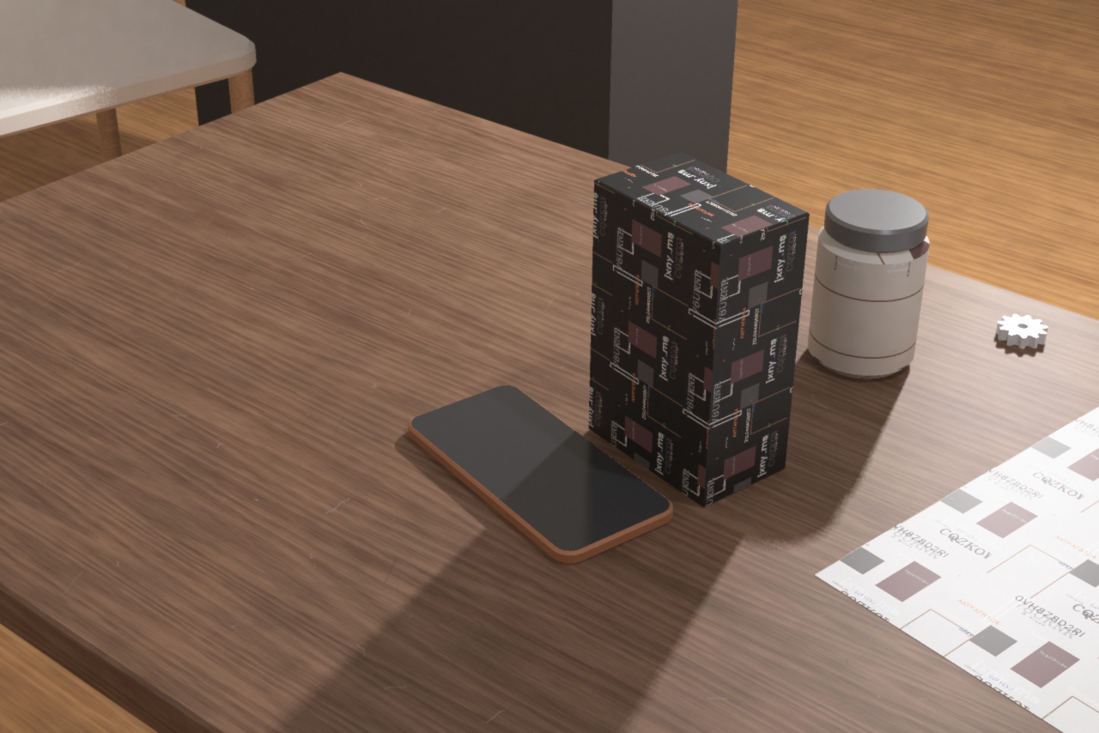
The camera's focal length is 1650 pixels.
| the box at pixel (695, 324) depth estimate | 850 mm. |
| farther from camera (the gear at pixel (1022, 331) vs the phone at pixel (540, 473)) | The gear. |
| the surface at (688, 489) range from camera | 901 mm. |
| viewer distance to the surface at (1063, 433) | 961 mm. |
